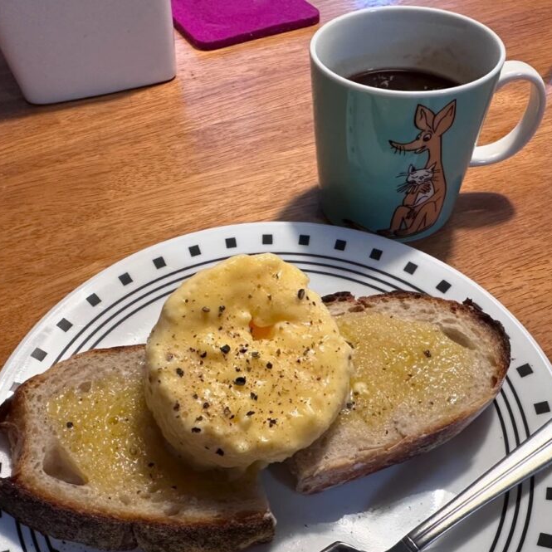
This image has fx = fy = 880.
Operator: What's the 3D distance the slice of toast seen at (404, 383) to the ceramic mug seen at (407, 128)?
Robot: 99 mm
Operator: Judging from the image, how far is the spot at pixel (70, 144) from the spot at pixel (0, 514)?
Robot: 216 mm
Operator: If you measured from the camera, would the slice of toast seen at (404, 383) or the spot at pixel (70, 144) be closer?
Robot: The slice of toast seen at (404, 383)
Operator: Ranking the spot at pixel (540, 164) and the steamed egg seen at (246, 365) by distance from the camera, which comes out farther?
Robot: The spot at pixel (540, 164)
